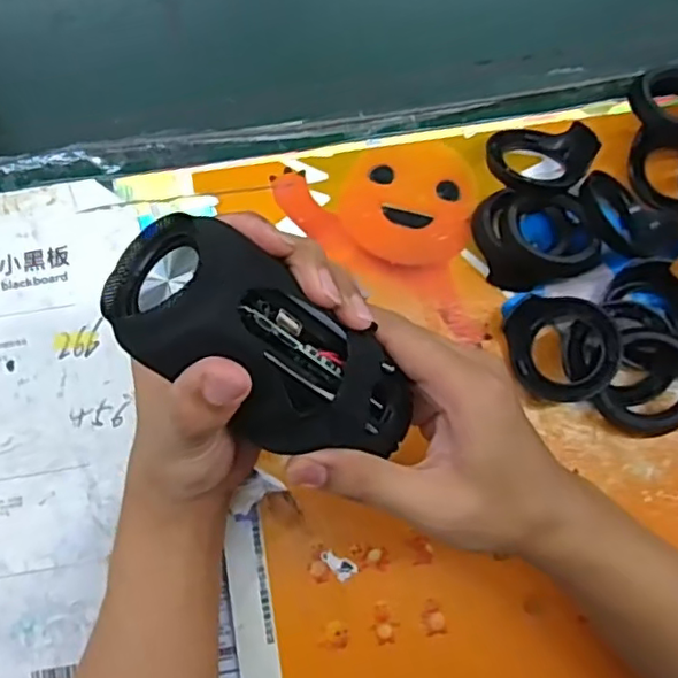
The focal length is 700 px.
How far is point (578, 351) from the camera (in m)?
0.402
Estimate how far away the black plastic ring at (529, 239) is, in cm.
43.1
